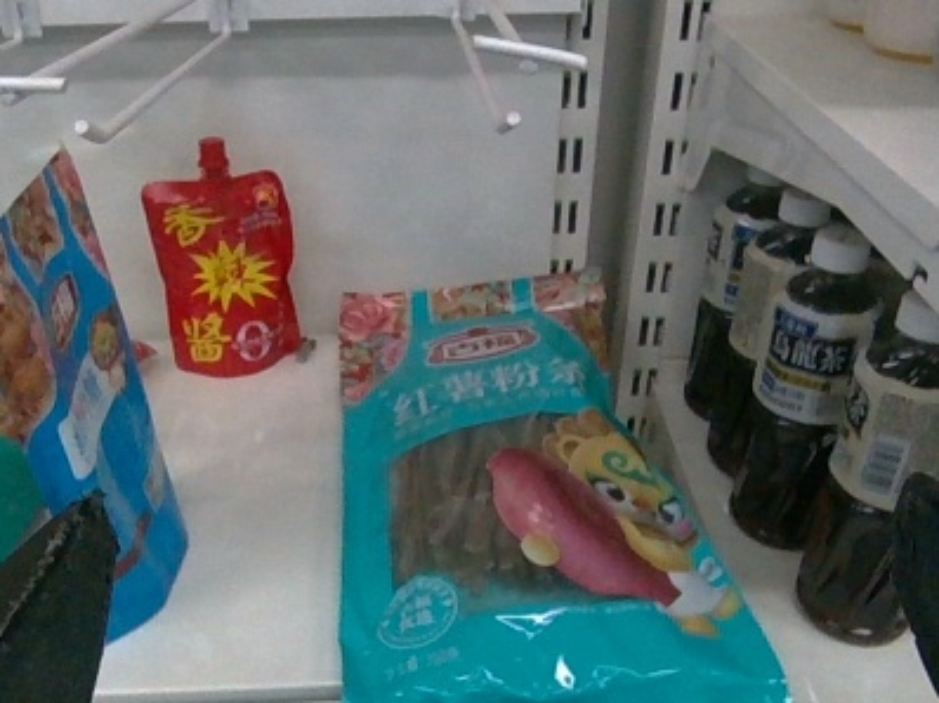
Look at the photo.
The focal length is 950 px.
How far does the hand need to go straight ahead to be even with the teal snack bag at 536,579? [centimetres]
26.1
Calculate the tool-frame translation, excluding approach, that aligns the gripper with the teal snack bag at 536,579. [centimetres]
5.5 right and 27.5 down
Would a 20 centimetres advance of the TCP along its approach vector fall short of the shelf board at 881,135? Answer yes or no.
Yes
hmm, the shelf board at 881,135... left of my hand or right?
right
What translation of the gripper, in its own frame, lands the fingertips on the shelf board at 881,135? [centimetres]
20.4 right, 7.3 down and 33.0 forward
